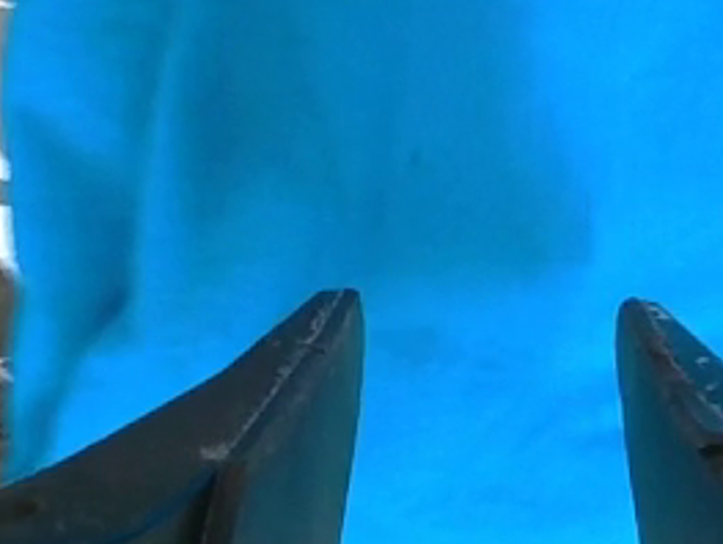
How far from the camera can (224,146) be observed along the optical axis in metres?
0.151

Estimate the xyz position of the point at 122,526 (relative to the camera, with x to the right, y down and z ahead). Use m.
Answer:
(-0.015, 0.017, 0.075)

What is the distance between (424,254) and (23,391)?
2.55 inches

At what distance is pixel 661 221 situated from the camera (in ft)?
0.542

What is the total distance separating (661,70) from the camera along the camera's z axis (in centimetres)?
15.1

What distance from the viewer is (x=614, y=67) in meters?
0.151

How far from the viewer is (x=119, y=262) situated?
0.528ft

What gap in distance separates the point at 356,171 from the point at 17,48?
5.1 centimetres

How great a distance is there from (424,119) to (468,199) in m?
0.014

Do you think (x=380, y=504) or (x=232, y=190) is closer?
(x=232, y=190)

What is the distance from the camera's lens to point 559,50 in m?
0.150

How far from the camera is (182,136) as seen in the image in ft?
0.495

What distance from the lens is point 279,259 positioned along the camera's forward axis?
6.18 inches

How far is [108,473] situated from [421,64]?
8.2 cm

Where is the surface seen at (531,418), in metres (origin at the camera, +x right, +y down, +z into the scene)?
(0.028, 0.024, 0.173)

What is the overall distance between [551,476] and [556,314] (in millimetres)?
29

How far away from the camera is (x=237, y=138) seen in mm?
151

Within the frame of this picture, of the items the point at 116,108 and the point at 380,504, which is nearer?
the point at 116,108

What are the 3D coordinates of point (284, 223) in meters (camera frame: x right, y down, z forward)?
(-0.011, -0.007, 0.155)
